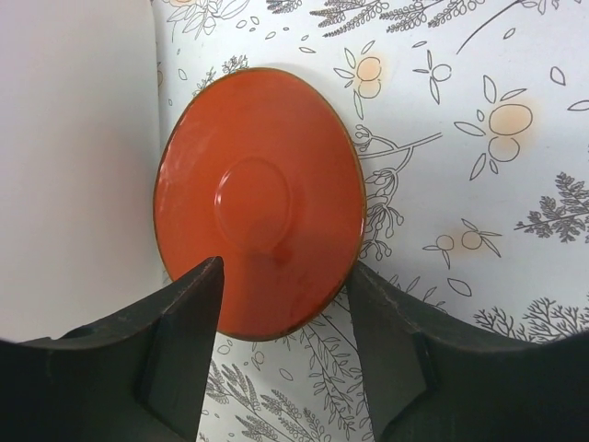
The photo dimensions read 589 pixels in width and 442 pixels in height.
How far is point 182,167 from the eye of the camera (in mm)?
186

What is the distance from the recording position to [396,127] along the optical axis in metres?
0.143

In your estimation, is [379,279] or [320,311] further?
[320,311]

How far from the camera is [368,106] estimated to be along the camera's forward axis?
15.0 centimetres

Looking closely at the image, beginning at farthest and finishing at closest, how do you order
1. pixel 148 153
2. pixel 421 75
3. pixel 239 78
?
pixel 148 153, pixel 239 78, pixel 421 75

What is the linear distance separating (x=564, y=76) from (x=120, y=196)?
18.9 cm

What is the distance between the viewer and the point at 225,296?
174 millimetres

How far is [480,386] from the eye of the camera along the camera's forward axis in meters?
0.051

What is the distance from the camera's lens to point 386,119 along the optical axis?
146 millimetres

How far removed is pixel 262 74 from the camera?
6.27 inches

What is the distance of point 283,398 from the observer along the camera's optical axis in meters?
0.172

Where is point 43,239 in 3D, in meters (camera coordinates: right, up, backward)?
(-0.102, -0.006, -0.150)

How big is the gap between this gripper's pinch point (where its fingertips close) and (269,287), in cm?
1.6

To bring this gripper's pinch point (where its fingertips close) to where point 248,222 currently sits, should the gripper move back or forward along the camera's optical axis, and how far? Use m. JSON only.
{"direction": "forward", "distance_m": 0.019}

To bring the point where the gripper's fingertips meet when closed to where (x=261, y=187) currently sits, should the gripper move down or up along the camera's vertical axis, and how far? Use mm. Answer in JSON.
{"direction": "up", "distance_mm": 35}

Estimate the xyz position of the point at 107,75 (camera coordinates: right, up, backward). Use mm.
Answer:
(-89, 73, -177)

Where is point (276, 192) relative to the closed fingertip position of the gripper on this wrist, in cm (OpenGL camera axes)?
(-0.3, 3.2, -1.0)

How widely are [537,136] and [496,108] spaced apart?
0.054 feet

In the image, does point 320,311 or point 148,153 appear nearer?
point 320,311

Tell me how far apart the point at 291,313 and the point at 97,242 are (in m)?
0.098

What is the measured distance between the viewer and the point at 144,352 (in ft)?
0.234

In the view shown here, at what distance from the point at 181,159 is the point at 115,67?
5.7 cm

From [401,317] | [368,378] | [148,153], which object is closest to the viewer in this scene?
[401,317]

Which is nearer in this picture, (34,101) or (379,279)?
(379,279)

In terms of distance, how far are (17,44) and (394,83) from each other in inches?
6.01

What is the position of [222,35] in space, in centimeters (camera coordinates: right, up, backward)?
(-3.5, 10.2, -19.4)

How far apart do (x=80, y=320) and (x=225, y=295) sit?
0.066 meters
